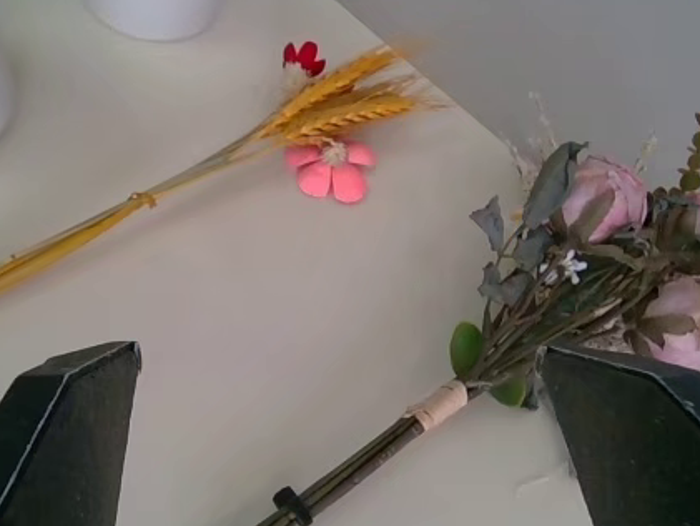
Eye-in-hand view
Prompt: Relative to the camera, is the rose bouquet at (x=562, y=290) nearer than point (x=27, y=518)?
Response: No

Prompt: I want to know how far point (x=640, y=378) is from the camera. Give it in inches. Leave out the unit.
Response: 3.2

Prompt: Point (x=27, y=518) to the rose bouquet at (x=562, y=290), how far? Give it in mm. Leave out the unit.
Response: 282

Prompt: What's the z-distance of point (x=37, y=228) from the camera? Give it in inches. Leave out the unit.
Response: 11.2

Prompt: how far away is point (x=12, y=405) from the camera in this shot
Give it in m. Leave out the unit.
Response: 0.069

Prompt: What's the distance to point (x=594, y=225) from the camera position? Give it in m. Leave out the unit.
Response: 0.310

